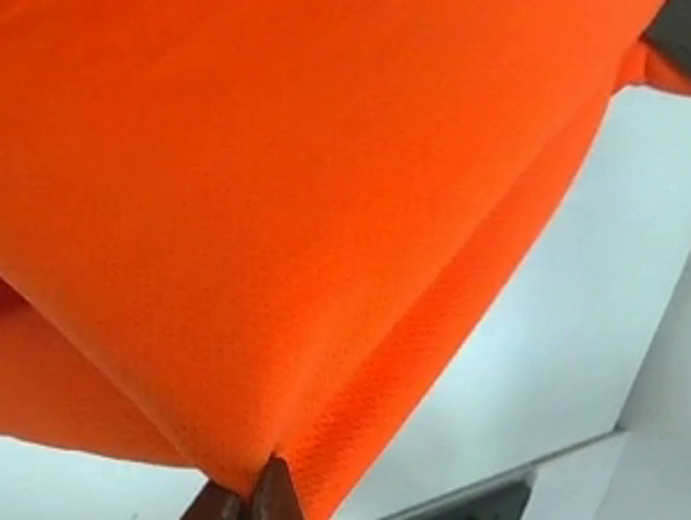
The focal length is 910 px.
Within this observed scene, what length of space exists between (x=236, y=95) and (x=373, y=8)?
0.04 meters

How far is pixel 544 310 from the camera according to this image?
58.9cm

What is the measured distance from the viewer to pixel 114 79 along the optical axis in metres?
0.17

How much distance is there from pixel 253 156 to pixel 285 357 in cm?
4.1

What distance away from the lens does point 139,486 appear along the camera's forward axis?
35.1cm

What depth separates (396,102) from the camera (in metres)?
0.18

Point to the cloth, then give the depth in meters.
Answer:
(218, 174), 0.158 meters

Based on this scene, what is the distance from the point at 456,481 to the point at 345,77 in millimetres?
452

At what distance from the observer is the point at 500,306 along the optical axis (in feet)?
1.77

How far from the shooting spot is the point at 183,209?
152 millimetres

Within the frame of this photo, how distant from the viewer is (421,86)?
0.590 feet

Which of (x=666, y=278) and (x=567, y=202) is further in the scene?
(x=666, y=278)

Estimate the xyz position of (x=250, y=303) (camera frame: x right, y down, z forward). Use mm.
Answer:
(-15, 7, 141)

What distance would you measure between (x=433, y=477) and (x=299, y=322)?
0.44m

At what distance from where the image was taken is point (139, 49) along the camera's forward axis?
0.18 metres

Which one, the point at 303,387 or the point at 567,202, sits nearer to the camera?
the point at 303,387

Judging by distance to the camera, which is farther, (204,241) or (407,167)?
(407,167)

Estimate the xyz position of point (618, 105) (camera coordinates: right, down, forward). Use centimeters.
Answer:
(15.8, -8.9, 55.3)
